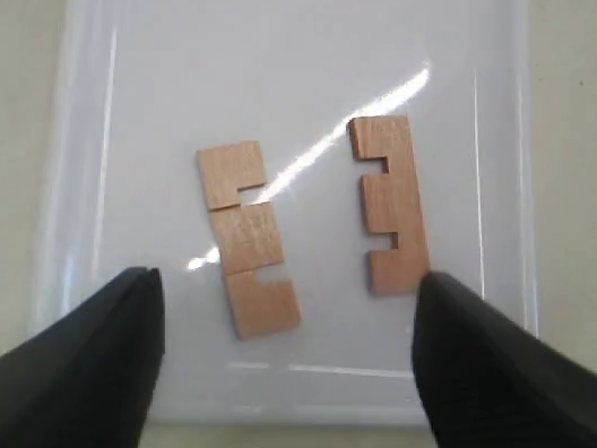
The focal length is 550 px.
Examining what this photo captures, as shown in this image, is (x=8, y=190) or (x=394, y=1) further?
(x=394, y=1)

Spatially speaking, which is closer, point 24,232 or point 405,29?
point 24,232

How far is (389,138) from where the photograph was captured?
0.23m

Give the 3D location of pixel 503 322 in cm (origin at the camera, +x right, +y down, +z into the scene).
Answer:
(3.4, 1.7, 9.6)

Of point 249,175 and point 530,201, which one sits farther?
point 530,201

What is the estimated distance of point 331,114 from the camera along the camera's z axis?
0.23 m

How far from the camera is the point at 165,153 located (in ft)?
0.71

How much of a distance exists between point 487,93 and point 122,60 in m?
0.16

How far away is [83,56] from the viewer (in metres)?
0.21

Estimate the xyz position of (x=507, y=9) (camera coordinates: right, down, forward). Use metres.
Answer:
(0.096, -0.099, 0.254)

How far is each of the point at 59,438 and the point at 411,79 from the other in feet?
0.68

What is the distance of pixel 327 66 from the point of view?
234 mm

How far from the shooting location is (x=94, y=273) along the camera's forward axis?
8.14 inches

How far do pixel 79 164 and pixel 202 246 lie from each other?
5.5 cm

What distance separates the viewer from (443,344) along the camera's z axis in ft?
0.34

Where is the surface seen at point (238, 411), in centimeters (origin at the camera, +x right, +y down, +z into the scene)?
(-2.2, 6.9, 21.1)

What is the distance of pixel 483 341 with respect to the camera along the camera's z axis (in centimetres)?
8.9

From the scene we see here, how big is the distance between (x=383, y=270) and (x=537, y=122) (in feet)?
0.33

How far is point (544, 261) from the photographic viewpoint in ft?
0.79

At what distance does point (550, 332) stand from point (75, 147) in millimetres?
205

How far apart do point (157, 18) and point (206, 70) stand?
2.9cm
